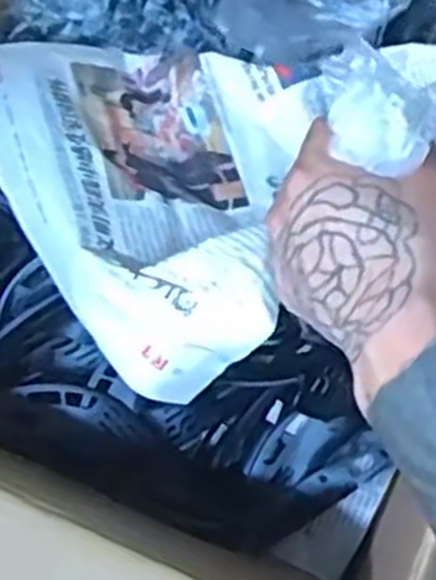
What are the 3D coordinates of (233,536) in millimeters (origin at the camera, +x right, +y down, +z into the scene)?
(8, 134, 477)

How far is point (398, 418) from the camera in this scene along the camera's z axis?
0.335 m

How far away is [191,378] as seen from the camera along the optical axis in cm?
43.5

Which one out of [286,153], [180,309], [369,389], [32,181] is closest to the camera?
[369,389]

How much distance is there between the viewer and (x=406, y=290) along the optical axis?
1.143 feet

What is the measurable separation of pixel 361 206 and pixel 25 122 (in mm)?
216

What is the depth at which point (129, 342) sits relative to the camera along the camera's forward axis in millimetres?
435

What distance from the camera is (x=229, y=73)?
533 mm

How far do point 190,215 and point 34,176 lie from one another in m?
0.084

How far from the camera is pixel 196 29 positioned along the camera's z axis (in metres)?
0.588

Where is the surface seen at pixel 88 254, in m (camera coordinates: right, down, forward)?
(-0.062, -0.017, 0.434)

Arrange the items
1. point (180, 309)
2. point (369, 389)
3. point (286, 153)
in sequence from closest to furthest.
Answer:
point (369, 389) < point (180, 309) < point (286, 153)

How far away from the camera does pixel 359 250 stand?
361mm

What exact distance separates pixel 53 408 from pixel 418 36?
32.2 centimetres

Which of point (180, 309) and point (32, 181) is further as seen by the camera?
point (32, 181)

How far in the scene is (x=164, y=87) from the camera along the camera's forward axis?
1.783 feet

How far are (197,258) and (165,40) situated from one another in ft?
0.725

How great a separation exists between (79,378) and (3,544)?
11.5cm

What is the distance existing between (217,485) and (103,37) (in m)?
0.304

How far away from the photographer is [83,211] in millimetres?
454

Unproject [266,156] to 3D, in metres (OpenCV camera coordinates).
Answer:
(0.029, -0.077, 0.515)

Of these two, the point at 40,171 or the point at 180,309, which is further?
the point at 40,171

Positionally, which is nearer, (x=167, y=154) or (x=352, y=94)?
(x=352, y=94)
